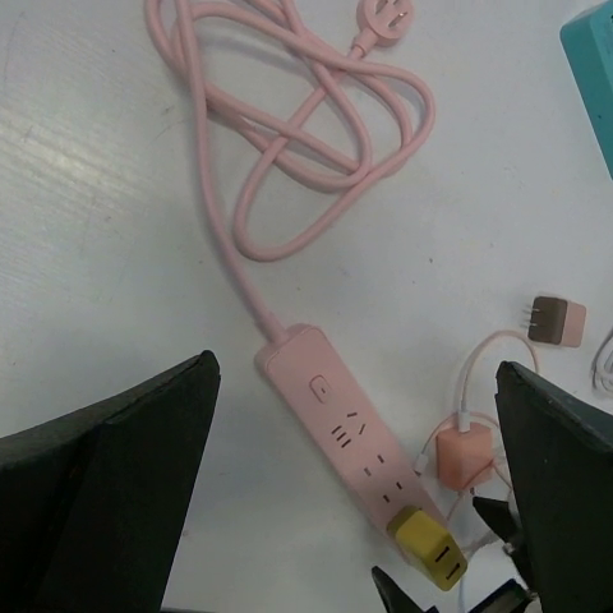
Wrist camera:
gripper has to go left to reach the pink power strip at 303,367? (yes/no)
Yes
How far sideways must you move the gripper to be aligned with the yellow plug? Report lengths in centimetres.
Right: 3.9 cm
Measured only along the gripper's pointing direction, how far away from the fingertips is the yellow plug? Report lengths in centimetres.
About 0.8 cm
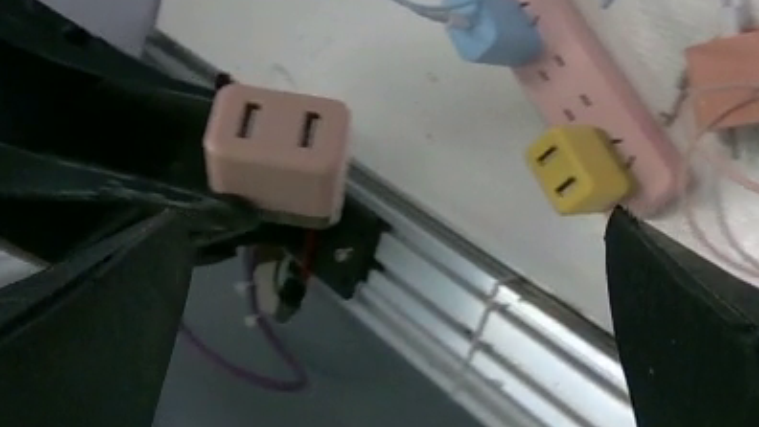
gripper has to go left to reach the yellow plug? (yes/no)
No
How far sideways must you move the gripper to be aligned with the pink power strip? Report lengths in centimetres.
Right: 8.6 cm
Measured only along the gripper's pointing direction, how far away from the fingertips is the yellow plug? Report lengths in centimetres.
About 13.7 cm
